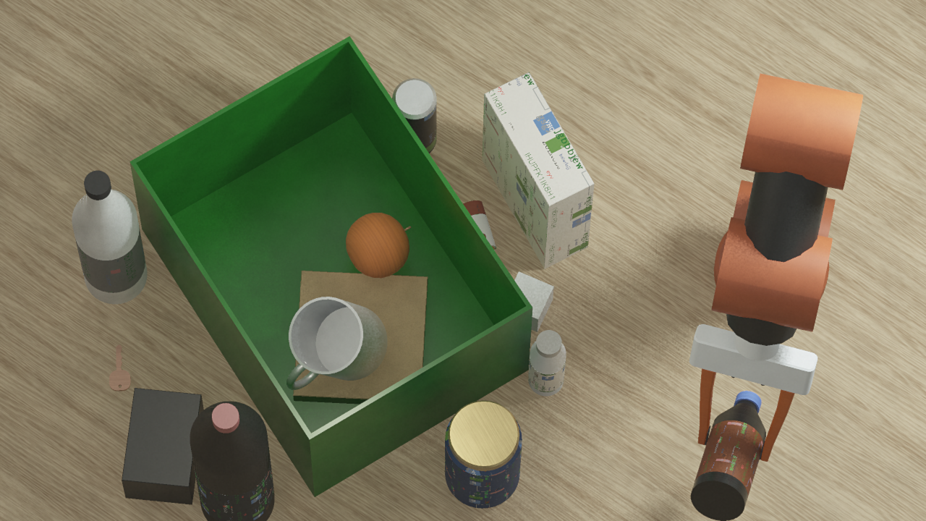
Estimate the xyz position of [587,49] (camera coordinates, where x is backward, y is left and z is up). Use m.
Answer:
(-5.149, -0.153, 0.260)

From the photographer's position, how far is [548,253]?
196.98 inches

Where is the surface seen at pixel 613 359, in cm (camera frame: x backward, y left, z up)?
(-500.8, -18.0, -11.8)

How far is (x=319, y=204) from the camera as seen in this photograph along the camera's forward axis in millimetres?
5072

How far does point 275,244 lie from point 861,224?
710 mm

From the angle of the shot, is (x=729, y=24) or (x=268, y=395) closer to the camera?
(x=268, y=395)

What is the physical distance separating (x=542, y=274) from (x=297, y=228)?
0.302m

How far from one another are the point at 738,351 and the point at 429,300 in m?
0.534

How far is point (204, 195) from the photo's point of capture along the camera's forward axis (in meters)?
5.069

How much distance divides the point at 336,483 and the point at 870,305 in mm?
680

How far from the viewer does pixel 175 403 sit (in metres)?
4.910

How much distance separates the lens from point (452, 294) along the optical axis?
5.032m

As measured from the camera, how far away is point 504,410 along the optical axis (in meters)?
4.823

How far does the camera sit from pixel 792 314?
4.526 metres

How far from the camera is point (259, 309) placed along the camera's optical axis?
16.482 feet

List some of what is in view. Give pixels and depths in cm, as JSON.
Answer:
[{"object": "key", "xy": [119, 374], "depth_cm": 499.3}]
